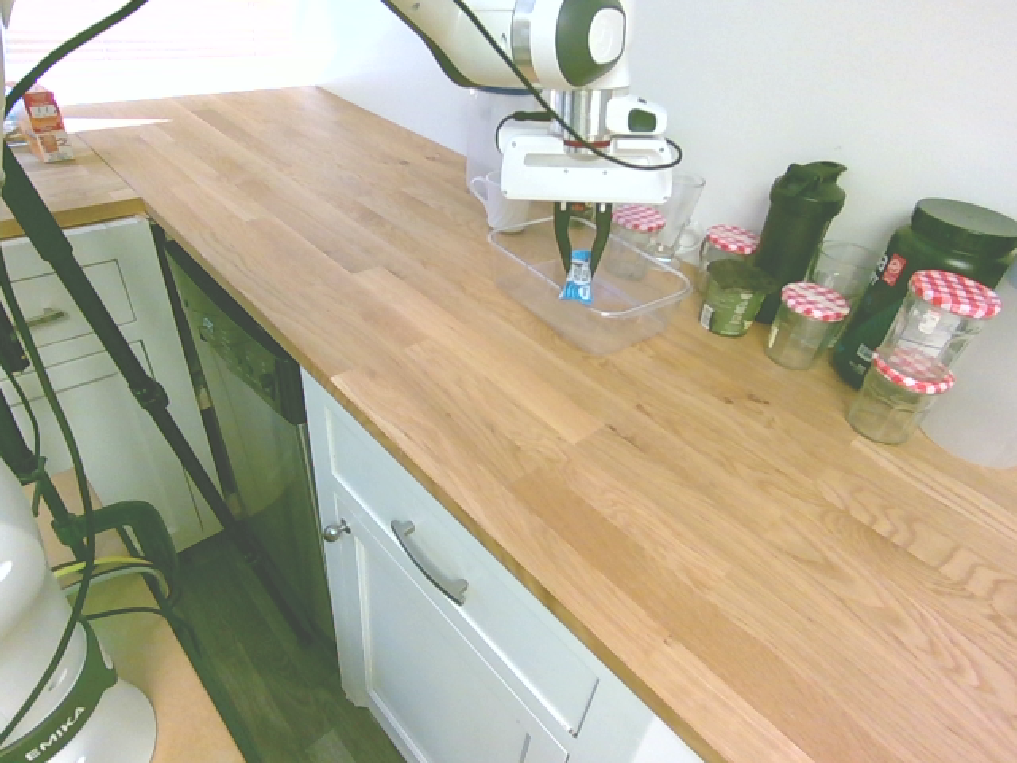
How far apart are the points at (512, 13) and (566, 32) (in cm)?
5.6
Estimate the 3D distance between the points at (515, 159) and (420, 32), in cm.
17.5
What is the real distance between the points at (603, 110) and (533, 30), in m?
0.130
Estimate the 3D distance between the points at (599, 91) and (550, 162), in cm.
9.8
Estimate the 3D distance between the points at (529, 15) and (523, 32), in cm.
1.4
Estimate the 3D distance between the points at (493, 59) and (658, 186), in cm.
23.2
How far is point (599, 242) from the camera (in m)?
0.747
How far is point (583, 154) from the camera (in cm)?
69.3
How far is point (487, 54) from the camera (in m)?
0.577
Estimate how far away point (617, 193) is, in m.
0.706
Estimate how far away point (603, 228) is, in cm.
73.7
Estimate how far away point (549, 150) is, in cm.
69.5
